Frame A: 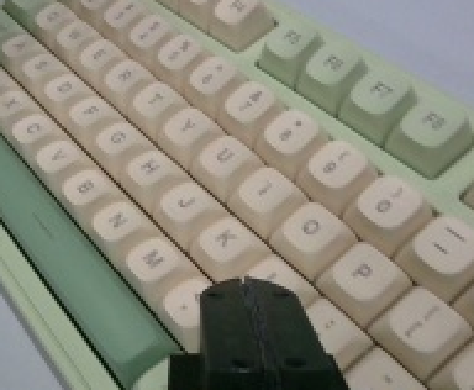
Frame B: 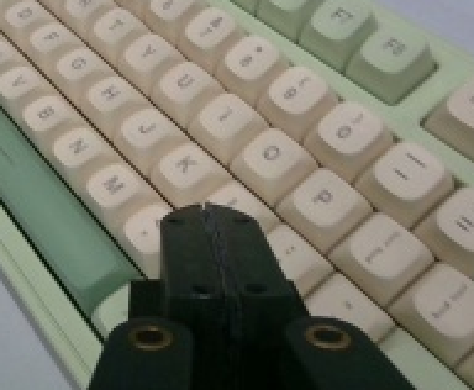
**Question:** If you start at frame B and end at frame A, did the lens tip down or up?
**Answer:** Up

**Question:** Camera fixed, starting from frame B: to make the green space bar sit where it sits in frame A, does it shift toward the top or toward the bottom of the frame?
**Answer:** Toward the bottom

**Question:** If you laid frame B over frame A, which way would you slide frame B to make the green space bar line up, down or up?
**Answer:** Down

